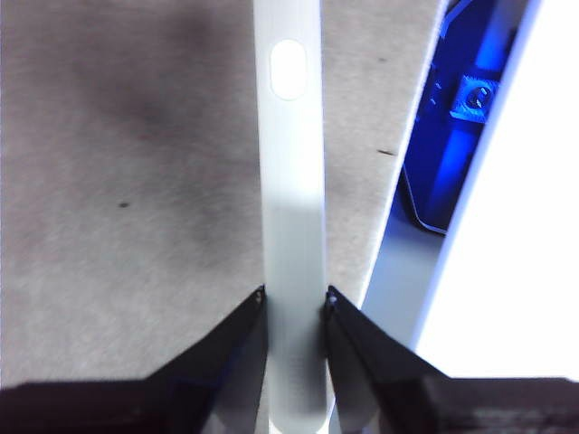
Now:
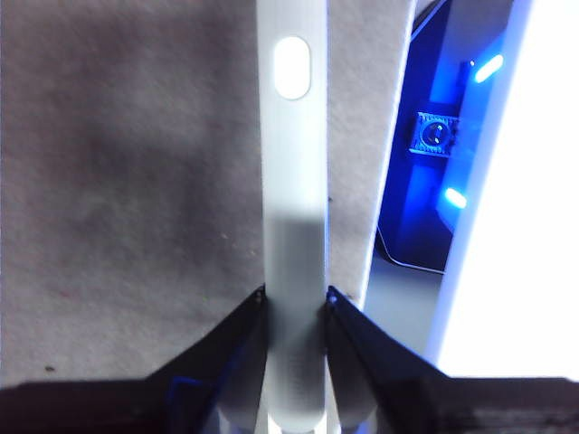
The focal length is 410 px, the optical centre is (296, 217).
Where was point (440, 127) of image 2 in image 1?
[484, 92]
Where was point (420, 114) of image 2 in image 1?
[464, 77]
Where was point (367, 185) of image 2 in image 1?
[415, 44]
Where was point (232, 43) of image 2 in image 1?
out of view
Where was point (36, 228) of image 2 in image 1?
[120, 74]
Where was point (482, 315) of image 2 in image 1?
[509, 175]
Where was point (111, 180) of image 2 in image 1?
[187, 31]
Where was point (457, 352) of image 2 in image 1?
[481, 209]
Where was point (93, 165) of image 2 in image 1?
[173, 16]
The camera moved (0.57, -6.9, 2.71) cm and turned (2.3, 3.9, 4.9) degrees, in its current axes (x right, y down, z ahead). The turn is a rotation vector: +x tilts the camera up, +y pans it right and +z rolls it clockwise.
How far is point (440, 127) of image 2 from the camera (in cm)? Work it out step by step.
In image 1: (484, 92)
Lens distortion: small
Corrected for the turn = (484, 92) rotated by (-2.3, -3.9, -4.9) degrees = (439, 99)
Shift in y = 99 - 127 = -28 px
Pixels from centre = 99 - 217 = -118 px
Depth = (focal length * move down - pixels from centre * move ahead) / shift = (410 * (-6.9) - (-118) * 2.71) / (-28) = (-2829 - (-319.78)) / (-28) = -2509.22 / (-28) = 89.6 cm
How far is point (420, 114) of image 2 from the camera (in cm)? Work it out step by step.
In image 1: (464, 77)
Lens distortion: small
Corrected for the turn = (464, 77) rotated by (-2.3, -3.9, -4.9) degrees = (419, 86)
Shift in y = 86 - 114 = -28 px
Pixels from centre = 86 - 217 = -131 px
Depth = (focal length * move down - pixels from centre * move ahead) / shift = (410 * (-6.9) - (-131) * 2.71) / (-28) = (-2829 - (-355.01)) / (-28) = -2473.99 / (-28) = 88.4 cm
